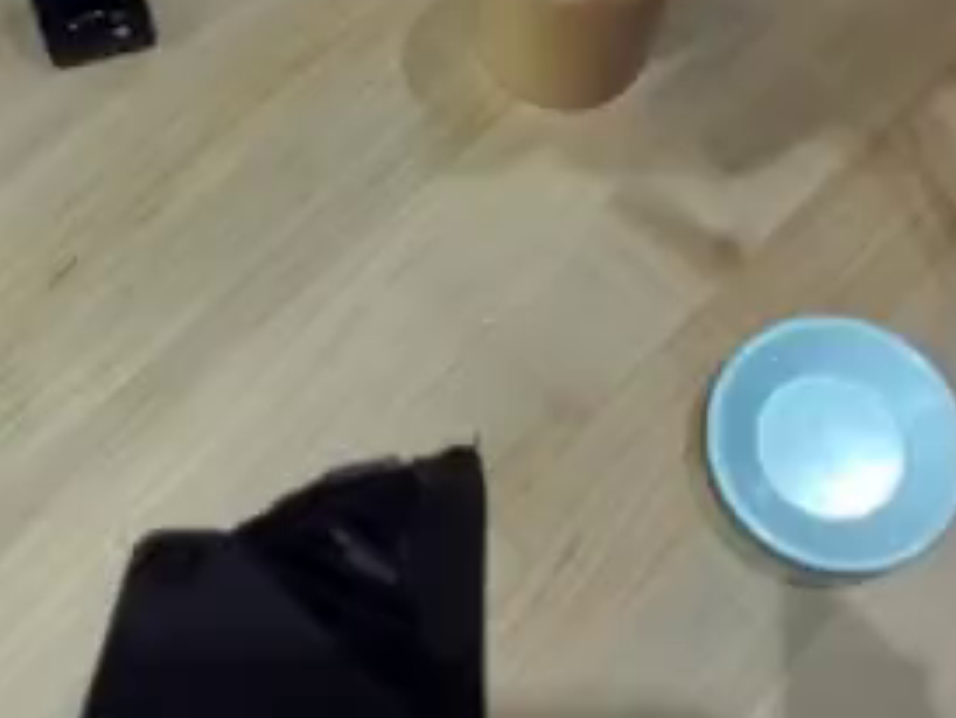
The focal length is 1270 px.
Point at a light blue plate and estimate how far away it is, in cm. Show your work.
Location: (835, 415)
Endpoints: (836, 320), (836, 572)
Size in the image = 572 - 320 = 252 px
Physical size: about 7.8 cm
Distance = focal length * physical size / size in the image = 1270 * 7.8 / 252 = 39.3 cm
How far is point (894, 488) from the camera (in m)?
0.38
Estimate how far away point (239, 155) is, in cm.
40.7
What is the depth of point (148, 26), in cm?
41.1
